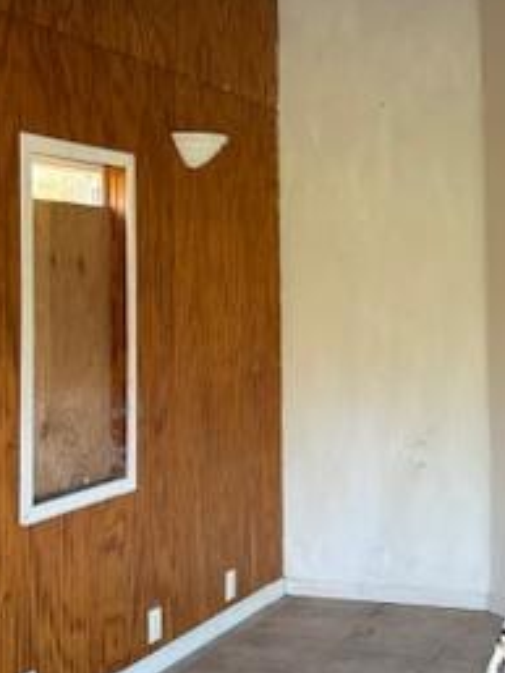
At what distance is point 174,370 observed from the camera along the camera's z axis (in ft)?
15.7

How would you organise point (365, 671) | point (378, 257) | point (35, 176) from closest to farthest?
point (35, 176), point (365, 671), point (378, 257)

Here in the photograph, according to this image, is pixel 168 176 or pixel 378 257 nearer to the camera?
pixel 168 176

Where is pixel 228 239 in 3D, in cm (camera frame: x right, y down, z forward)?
(-10, -43, 522)

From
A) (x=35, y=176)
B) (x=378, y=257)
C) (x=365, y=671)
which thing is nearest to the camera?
(x=35, y=176)

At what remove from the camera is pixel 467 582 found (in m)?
5.42

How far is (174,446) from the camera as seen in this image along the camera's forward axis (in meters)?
4.76

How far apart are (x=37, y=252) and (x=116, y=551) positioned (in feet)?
3.79

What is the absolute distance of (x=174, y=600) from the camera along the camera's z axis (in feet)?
15.6

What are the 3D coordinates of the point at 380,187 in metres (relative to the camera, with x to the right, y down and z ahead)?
(0.61, -0.72, 5.54)

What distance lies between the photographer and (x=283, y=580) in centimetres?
575

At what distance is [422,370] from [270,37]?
69.5 inches

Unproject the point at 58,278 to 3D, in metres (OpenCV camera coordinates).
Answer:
(-0.65, -0.20, 4.08)

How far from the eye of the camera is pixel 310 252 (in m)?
5.69

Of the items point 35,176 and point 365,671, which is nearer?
point 35,176

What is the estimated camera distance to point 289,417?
575 centimetres

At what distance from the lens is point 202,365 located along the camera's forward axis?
16.4 ft

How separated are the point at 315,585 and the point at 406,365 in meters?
1.15

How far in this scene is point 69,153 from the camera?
4055 mm

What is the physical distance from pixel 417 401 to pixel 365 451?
0.36 metres

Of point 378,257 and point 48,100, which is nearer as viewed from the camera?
point 48,100

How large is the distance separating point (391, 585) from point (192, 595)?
3.70 ft

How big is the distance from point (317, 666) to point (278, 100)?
2648 mm
